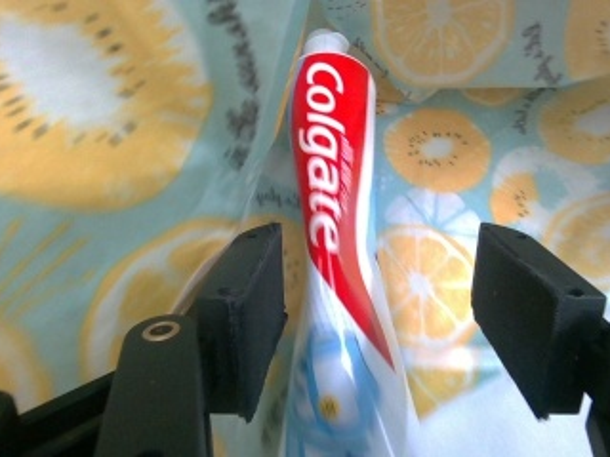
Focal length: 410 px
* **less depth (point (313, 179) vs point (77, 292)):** Point (313, 179)
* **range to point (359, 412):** 7.9 cm
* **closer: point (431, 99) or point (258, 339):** Point (258, 339)
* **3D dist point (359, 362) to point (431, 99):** 14.4 cm
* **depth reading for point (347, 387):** 8.0 cm
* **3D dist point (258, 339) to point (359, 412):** 2.4 cm
